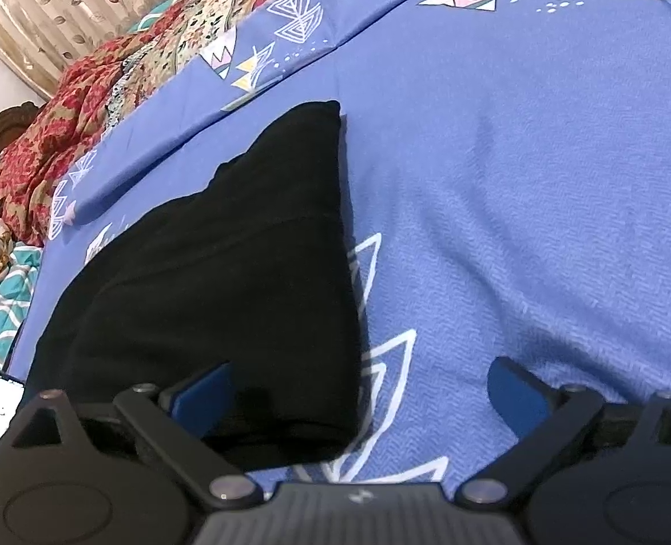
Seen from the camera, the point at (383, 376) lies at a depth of 16.9cm.
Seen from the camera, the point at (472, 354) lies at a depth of 14.9cm.
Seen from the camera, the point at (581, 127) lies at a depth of 17.0cm.
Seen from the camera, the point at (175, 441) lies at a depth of 7.0cm.
